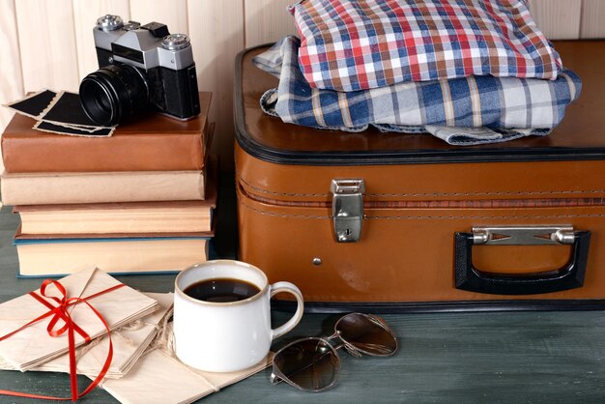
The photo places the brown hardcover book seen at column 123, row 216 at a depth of 4.5 feet.
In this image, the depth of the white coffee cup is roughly 3.9 feet.
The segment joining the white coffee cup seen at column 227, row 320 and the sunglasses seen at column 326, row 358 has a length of 0.4 feet.
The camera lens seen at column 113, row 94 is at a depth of 4.4 feet.
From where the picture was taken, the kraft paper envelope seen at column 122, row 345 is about 4.1 feet away.
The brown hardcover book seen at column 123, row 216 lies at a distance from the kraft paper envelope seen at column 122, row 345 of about 0.6 feet.
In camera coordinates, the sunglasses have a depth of 4.1 feet.
